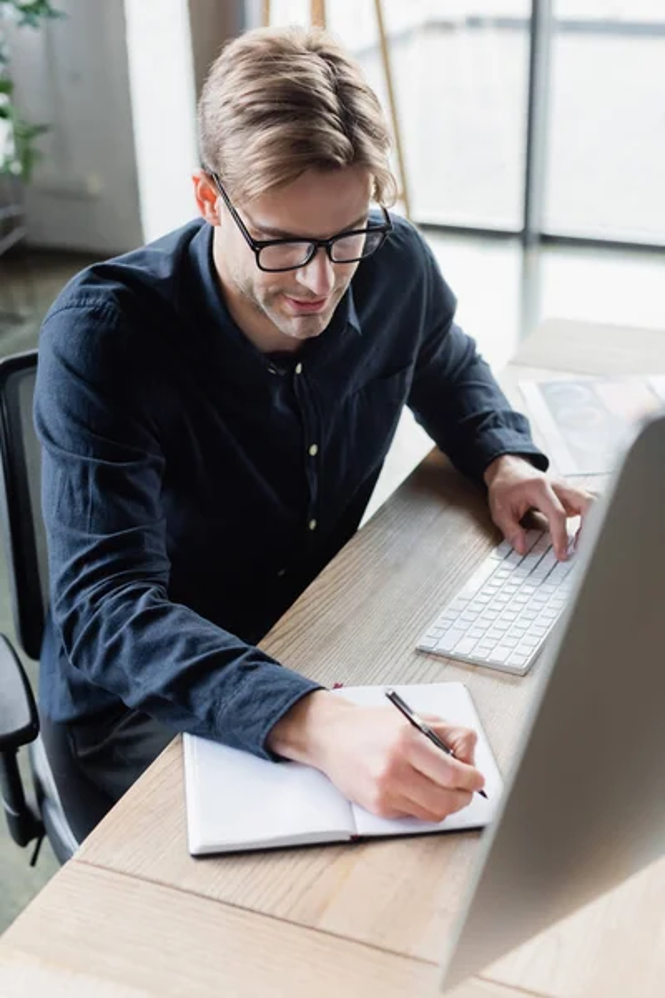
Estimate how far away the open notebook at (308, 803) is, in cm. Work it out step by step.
Endpoints: (184, 781), (491, 751)
Real size ≈ 25.5 cm
Size in the image = √((491 − 184)² + (781 − 751)²) = 308 px
Focal length ≈ 1200 px
Distance = focal length × real size ÷ size in the image = 1200 × 25.5 ÷ 308 = 99.4 cm
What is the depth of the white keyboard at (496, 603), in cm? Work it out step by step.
Endpoints: (416, 650), (576, 535)
Real size ≈ 21.0 cm
Size in the image = √((576 − 416)² + (650 − 535)²) = 197 px
Distance = focal length × real size ÷ size in the image = 1200 × 21.0 ÷ 197 = 127.9 cm
